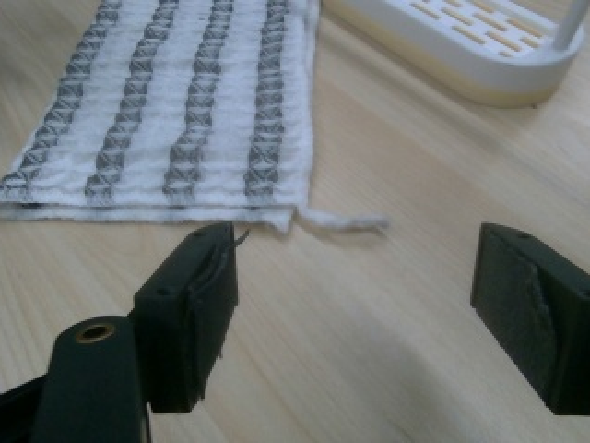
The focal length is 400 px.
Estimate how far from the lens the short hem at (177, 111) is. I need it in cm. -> That's 20.0 cm.
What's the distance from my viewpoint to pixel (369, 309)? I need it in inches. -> Somewhere near 5.7 in.
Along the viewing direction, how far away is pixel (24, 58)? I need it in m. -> Depth: 0.249 m.
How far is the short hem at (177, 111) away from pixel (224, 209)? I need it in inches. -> Looks like 2.5 in.
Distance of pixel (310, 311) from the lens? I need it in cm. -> Depth: 14.8 cm.
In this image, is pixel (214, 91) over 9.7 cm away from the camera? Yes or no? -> yes
